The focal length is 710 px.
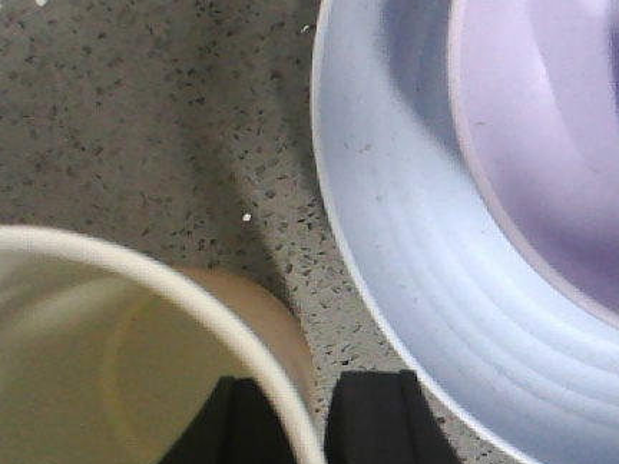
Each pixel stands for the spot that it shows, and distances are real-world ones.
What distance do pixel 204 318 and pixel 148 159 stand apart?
0.151 m

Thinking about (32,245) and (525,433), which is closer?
(32,245)

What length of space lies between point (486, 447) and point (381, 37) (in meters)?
0.129

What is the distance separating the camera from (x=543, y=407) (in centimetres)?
19.9

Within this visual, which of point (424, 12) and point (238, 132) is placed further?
point (238, 132)

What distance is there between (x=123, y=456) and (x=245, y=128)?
10.5 centimetres

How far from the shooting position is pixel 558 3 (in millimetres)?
201

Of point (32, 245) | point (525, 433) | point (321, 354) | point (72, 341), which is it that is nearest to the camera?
point (32, 245)

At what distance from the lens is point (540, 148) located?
0.648 ft

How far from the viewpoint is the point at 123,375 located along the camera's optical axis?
0.180 meters

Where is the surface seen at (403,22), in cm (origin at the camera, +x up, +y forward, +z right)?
(5.8, 19.6, 2.6)

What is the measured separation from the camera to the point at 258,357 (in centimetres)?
8.4

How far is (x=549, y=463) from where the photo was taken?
18.7 centimetres

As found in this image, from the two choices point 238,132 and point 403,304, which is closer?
point 403,304

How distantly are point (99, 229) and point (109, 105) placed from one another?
0.040 m

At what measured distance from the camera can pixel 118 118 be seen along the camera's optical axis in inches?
8.95

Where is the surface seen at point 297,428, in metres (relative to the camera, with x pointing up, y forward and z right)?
(-0.022, 0.080, -0.001)

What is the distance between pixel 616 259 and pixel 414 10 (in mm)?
86

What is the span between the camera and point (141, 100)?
227 millimetres

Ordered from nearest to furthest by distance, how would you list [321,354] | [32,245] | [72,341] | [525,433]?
[32,245], [72,341], [525,433], [321,354]

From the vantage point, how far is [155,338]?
0.601 feet

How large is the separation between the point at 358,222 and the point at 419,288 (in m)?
0.026

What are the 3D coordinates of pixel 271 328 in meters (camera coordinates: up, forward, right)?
(-0.026, 0.191, -0.010)
